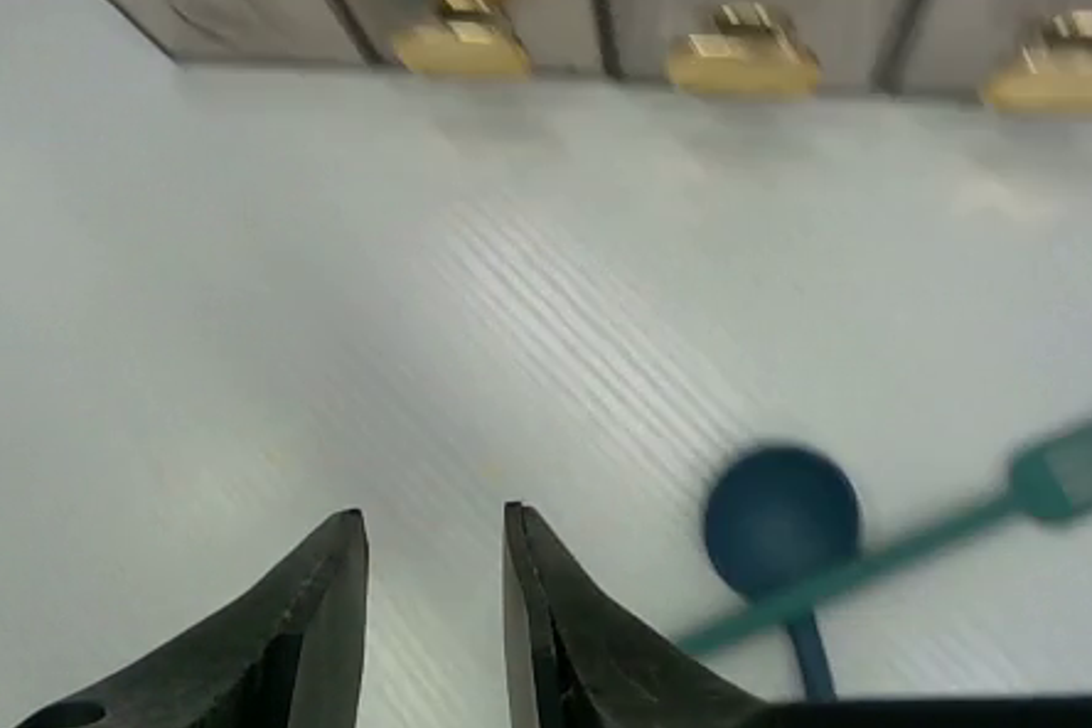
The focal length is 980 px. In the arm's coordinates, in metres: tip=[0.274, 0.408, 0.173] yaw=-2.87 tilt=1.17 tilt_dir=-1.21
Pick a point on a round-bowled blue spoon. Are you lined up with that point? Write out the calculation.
Round-bowled blue spoon: at (780, 517)
Where the gripper would land, going straight down: (558, 603)
Offset right in the picture ~ 0.061 m
Offset up in the picture ~ 0.018 m
Picture right, in the arm's axes = (cos(yaw), sin(yaw)) = (cos(-2.87), sin(-2.87)) = (-0.963, -0.268)
Picture up, in the arm's axes = (-sin(yaw), cos(yaw)) = (0.268, -0.963)
Move = offset right * picture right + offset up * picture up = 0.061 * (-0.963, -0.268) + 0.018 * (0.268, -0.963) = (-0.054, -0.034) m
Goal = tip + move = (0.274, 0.408) + (-0.054, -0.034) = (0.220, 0.374) m
Length of the move = sqrt((-0.054)**2 + (-0.034)**2) = 0.064 m
Lined up (within 0.02 m)? 0.064 >= 0.02, so no
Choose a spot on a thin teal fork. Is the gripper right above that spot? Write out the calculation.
Thin teal fork: at (1090, 453)
Where the gripper would land, going straight down: (558, 603)
Offset right in the picture ~ 0.141 m
Offset up in the picture ~ 0.032 m
Picture right, in the arm's axes = (cos(yaw), sin(yaw)) = (cos(-2.87), sin(-2.87)) = (-0.963, -0.268)
Picture up, in the arm's axes = (-sin(yaw), cos(yaw)) = (0.268, -0.963)
Move = offset right * picture right + offset up * picture up = 0.141 * (-0.963, -0.268) + 0.032 * (0.268, -0.963) = (-0.127, -0.069) m
Goal = tip + move = (0.274, 0.408) + (-0.127, -0.069) = (0.147, 0.339) m
Length of the move = sqrt((-0.127)**2 + (-0.069)**2) = 0.145 m
Lined up (within 0.02 m)? 0.145 >= 0.02, so no
